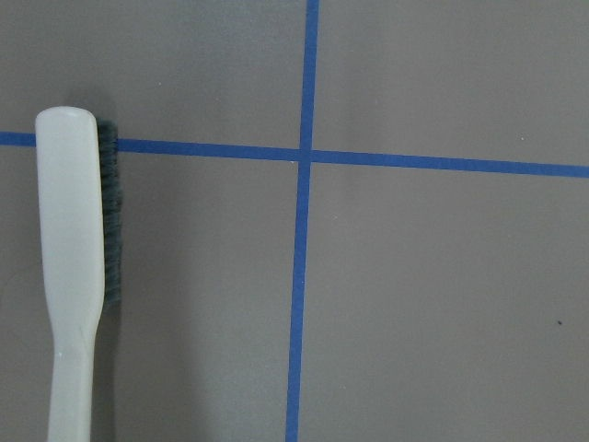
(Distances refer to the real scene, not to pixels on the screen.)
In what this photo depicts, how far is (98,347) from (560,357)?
38.9 cm

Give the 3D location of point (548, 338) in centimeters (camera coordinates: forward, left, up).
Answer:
(37.1, -22.2, -10.4)

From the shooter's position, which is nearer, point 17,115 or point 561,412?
point 17,115

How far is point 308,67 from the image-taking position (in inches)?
13.48

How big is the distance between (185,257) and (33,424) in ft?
0.569

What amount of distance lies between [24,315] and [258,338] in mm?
180

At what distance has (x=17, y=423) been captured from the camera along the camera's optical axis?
0.327 metres

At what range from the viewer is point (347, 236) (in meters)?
0.350

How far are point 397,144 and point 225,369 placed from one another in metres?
0.231

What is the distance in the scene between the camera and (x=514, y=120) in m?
0.362

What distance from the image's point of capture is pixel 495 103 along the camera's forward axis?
360 mm

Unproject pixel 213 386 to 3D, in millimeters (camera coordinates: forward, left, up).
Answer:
(342, 66, -134)

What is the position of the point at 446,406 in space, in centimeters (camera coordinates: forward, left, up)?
(36.3, -12.9, -16.0)

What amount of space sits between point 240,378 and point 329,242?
13.1 cm

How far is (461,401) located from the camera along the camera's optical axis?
36.4 centimetres

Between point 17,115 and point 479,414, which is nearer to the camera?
point 17,115

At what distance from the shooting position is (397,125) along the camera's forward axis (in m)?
0.352

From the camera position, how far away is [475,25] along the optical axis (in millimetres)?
356

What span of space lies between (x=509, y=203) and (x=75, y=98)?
0.362m

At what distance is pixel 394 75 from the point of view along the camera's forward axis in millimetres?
350

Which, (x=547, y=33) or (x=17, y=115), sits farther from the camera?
(x=547, y=33)
